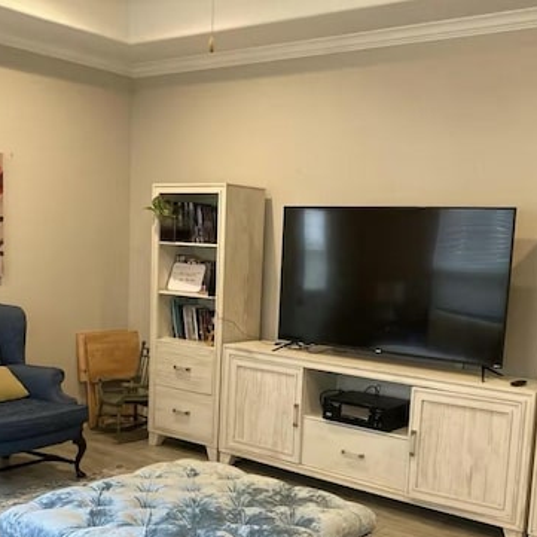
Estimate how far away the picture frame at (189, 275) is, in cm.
511.3
